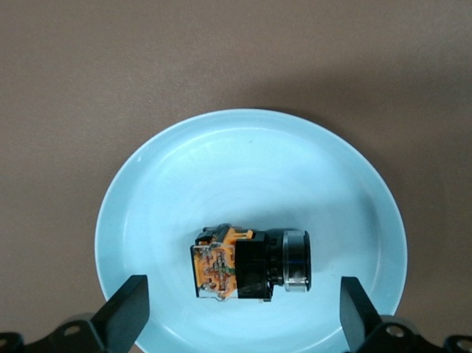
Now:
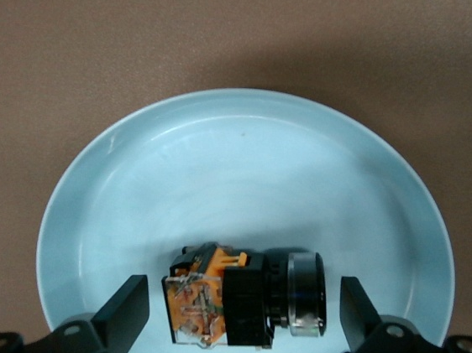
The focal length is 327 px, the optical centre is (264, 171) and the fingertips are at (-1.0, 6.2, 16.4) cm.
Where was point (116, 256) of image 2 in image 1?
[151, 234]
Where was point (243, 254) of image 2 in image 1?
[250, 231]
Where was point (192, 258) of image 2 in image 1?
[211, 234]
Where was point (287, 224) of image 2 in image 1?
[283, 209]
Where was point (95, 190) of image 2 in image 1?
[138, 184]
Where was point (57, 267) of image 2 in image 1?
[108, 239]
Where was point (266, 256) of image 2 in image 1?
[267, 234]
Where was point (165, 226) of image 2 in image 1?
[190, 211]
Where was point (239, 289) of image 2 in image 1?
[247, 255]
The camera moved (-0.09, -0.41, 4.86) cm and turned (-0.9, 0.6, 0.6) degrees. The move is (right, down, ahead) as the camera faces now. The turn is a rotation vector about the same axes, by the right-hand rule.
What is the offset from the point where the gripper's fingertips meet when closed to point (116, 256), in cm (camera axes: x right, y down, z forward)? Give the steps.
In image 1: (151, 234)
Lens distortion: small
With the camera's turn undone = (151, 234) rotated by (0.9, -0.6, -0.6) degrees = (148, 230)
Shift in x = 148 − 116 = 32 px
Pixels from centre = 148 − 264 = -116 px
Depth = (focal length × move right − pixels from centre × move ahead) ÷ shift = (327 × (-0.09) − (-116) × 4.86) ÷ 32 = (-29.43 − (-563.76)) ÷ 32 = 534.33 ÷ 32 = 16.7 cm
Right of the camera ≈ -7.7 cm
Down from the camera ≈ 4.4 cm
Offset = (right, down, depth) − fingertips = (-7.7, 4.4, 16.7) − (-1.0, 6.2, 16.4) = (-6.7, -1.8, 0.3) cm
Between the fingers? no
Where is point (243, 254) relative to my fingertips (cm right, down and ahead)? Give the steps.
In image 1: (250, 231)
Lens distortion: small
With the camera's turn undone = (250, 231) rotated by (0.9, -0.6, -0.6) degrees = (247, 226)
Shift in y = 226 − 254 = -28 px
Pixels from centre = 226 − 171 = 55 px
Depth = (focal length × move down − pixels from centre × move ahead) ÷ shift = (327 × (-0.41) − 55 × 4.86) ÷ (-28) = (-134.07 − 267.3) ÷ (-28) = -401.37 ÷ (-28) = 14.3 cm
Right of the camera = (x − centre x) × depth ÷ focal length = (243 − 264) × 14.3 ÷ 327 = -0.9 cm
Down from the camera = (y − centre y) × depth ÷ focal length = (254 − 171) × 14.3 ÷ 327 = 3.6 cm
Offset = (right, down, depth) − fingertips = (-0.9, 3.6, 14.3) − (-1.0, 6.2, 16.4) = (0.1, -2.6, -2.1) cm
Between the fingers? no
